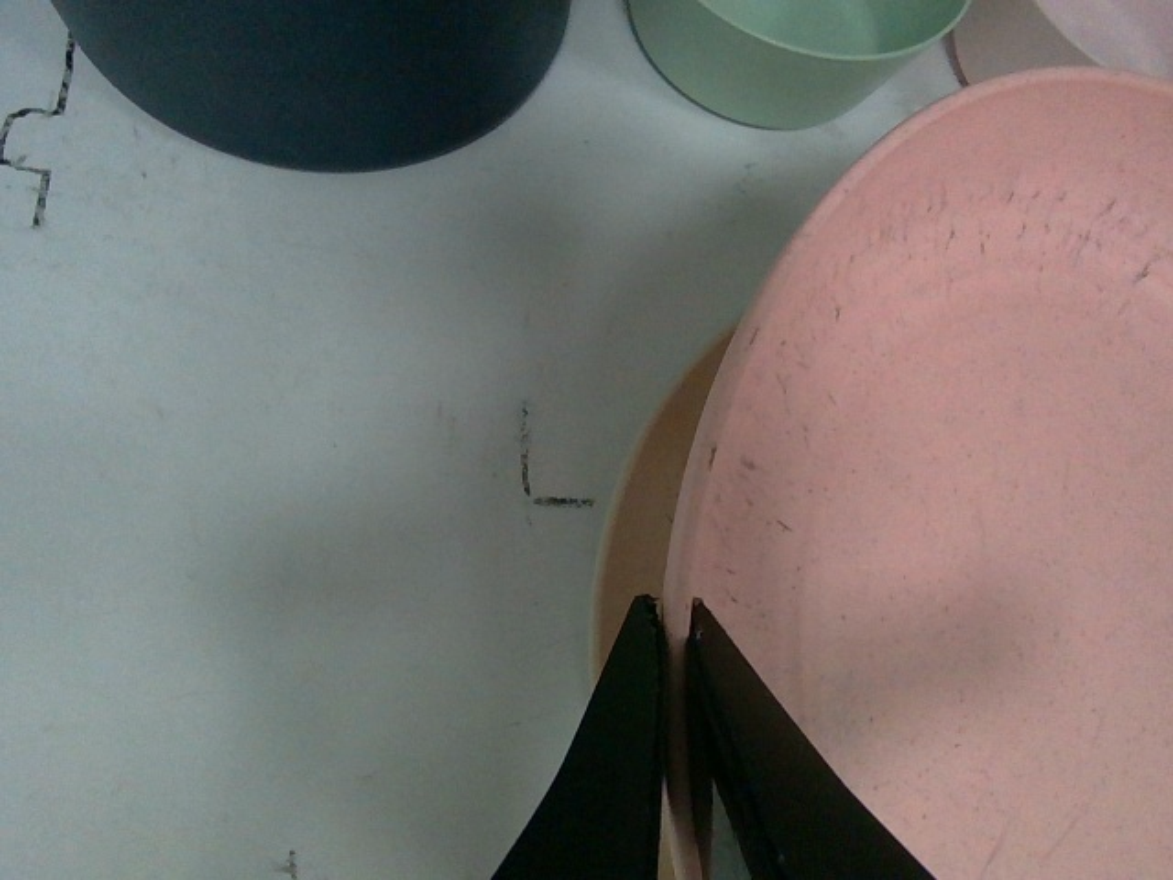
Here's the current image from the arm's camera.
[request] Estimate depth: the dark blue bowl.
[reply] Estimated at 18.1 cm.
